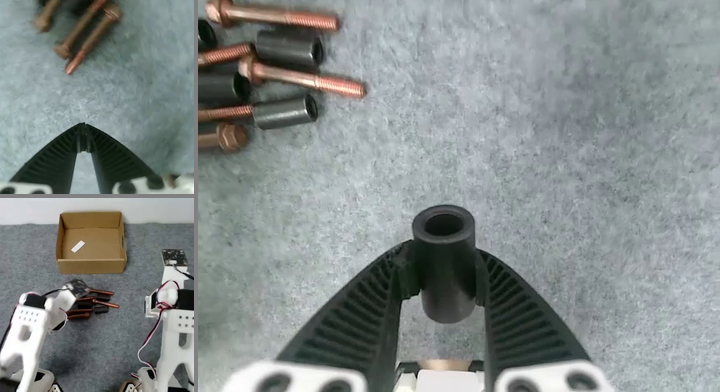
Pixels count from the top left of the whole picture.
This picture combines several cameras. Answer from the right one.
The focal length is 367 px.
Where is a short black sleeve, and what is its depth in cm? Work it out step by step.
Pixel: (444, 286)
Opposite edges: (441, 205), (456, 322)
Span in the image = √((456 − 441)² + (322 − 205)²) = 118 px
Real span ≈ 4.3 cm
Distance from the camera = focal length × real span / span in the image = 367 × 4.3 / 118 = 13.4 cm
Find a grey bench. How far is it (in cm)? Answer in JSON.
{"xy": [605, 122], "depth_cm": 24.4}
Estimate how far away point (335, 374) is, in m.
0.076
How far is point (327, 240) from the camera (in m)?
0.258
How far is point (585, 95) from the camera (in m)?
0.241
